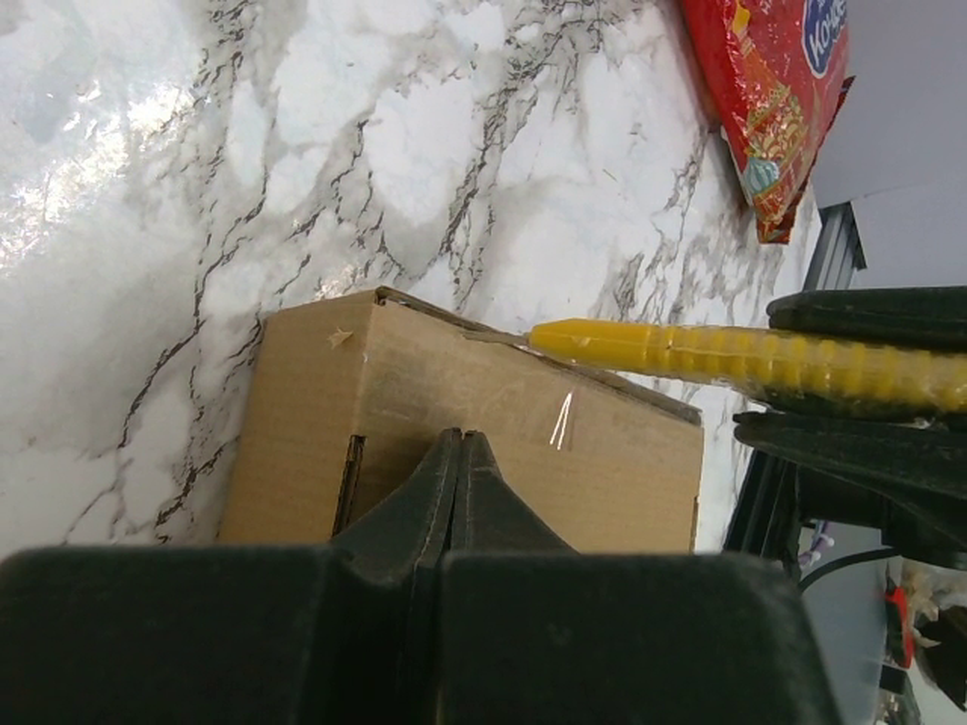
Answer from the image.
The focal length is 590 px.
What is the forward (approach-axis) distance from the jaw tips to the red snack bag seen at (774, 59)? Measure in centimeters. Leave out the unit. Answer: 29.9
So is the red snack bag left of the fingers, or right of them? Answer: right
does the tool need to go right to center on the box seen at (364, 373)
(Y/N) Answer: N.
